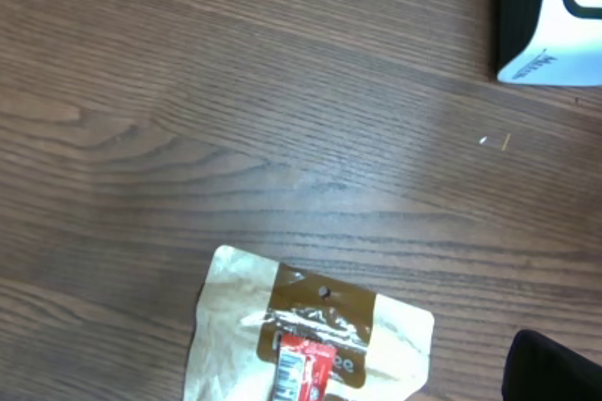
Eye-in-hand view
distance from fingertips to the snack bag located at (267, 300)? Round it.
Something like 23 cm.

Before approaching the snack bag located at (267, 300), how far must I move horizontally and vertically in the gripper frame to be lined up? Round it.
It's 2 cm right and 13 cm down in the gripper's frame.

